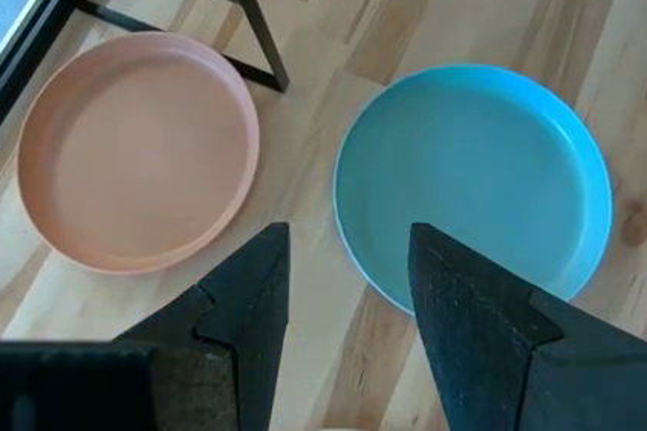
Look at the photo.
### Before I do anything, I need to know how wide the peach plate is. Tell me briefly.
About 18.5 cm.

